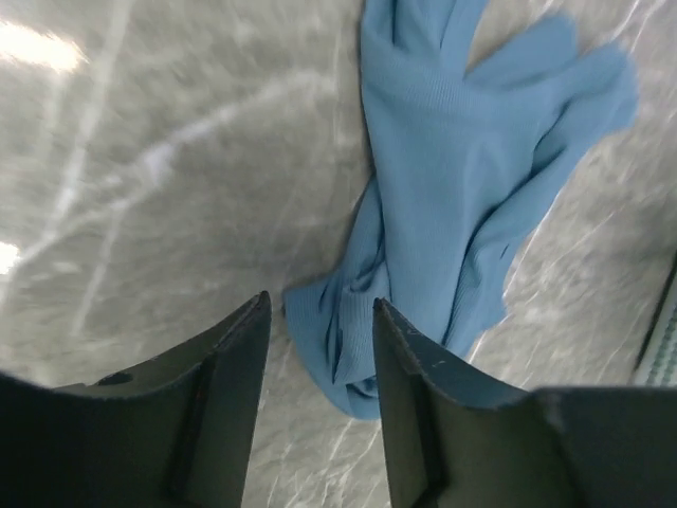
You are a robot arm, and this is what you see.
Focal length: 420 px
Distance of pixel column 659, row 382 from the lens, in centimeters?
44.2
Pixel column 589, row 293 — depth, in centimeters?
37.7
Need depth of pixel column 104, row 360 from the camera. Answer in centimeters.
18.5
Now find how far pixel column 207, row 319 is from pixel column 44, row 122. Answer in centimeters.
10.5
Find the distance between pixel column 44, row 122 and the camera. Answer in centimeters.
15.0
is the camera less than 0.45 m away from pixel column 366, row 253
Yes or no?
yes
